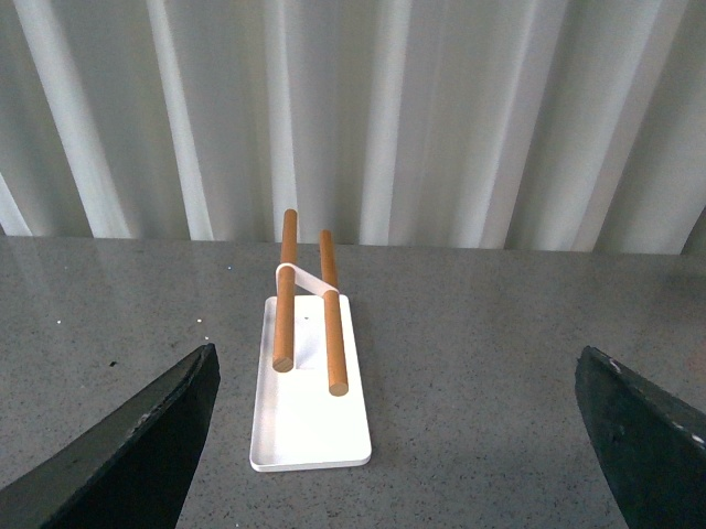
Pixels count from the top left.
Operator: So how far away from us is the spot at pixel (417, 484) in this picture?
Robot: 0.367 m.
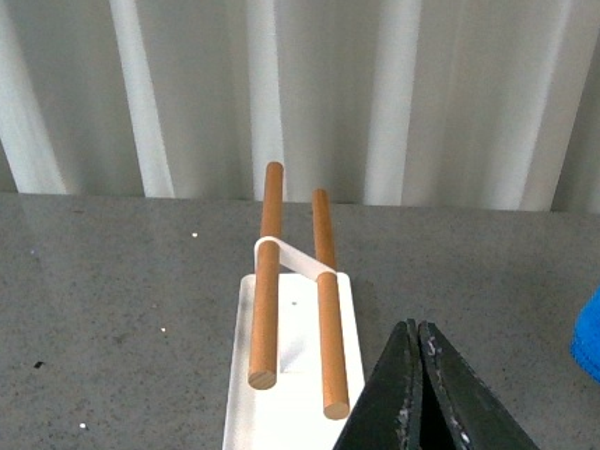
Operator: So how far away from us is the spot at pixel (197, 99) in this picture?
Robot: 0.669 m.
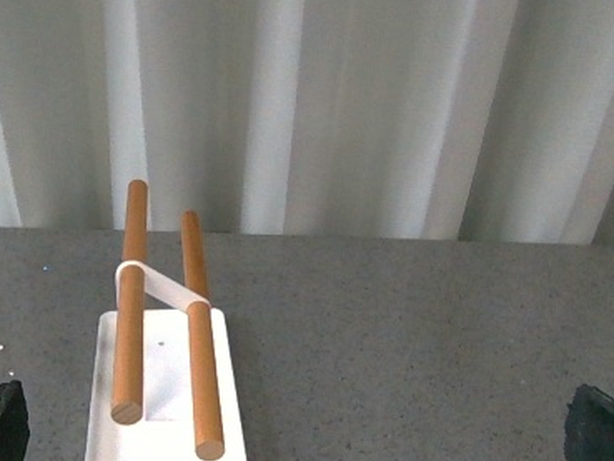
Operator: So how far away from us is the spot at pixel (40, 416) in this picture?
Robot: 0.451 m.
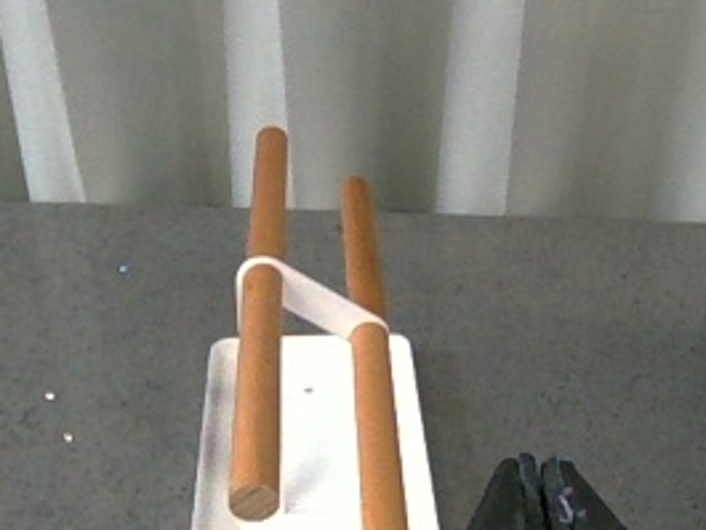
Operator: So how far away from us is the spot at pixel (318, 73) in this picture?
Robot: 0.677 m.
